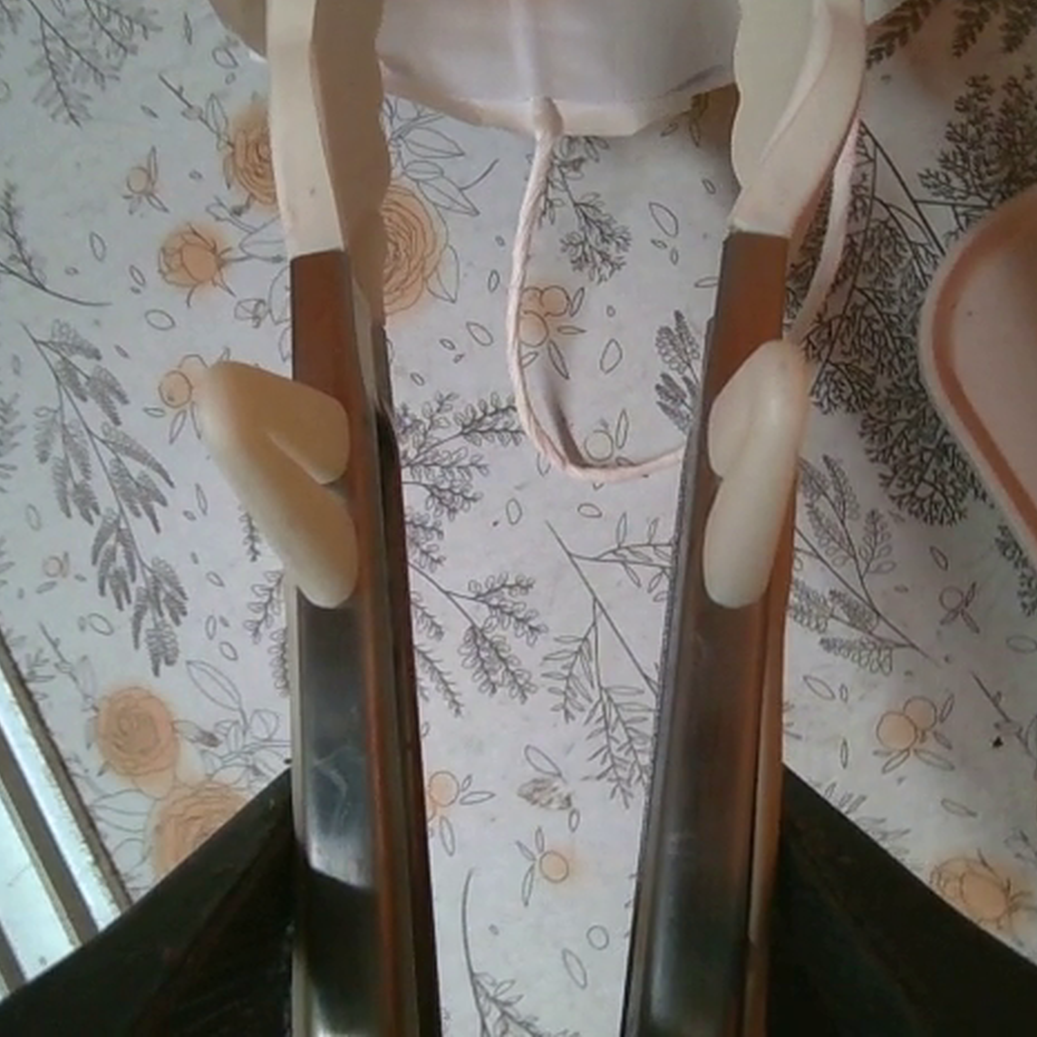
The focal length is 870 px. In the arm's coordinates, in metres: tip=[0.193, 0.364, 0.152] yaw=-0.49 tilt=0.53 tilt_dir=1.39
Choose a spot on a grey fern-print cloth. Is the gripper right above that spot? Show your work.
Grey fern-print cloth: at (34, 188)
Where the gripper would land: (616, 647)
Gap right in the picture: about -0.173 m
Gap up in the picture: about 0.138 m
Picture right, in the arm's axes = (cos(yaw), sin(yaw)) = (cos(-0.49), sin(-0.49)) = (0.882, -0.471)
Picture up, in the arm's axes = (-sin(yaw), cos(yaw)) = (0.471, 0.882)
Move = gap right * picture right + gap up * picture up = -0.173 * (0.882, -0.471) + 0.138 * (0.471, 0.882) = (-0.088, 0.203) m
New position = tip + move = (0.193, 0.364) + (-0.088, 0.203) = (0.105, 0.567) m
Distance to move = sqrt((-0.088)^2 + 0.203^2) = 0.221 m
Lined up (within 0.02 m)? 0.221 >= 0.02, so no
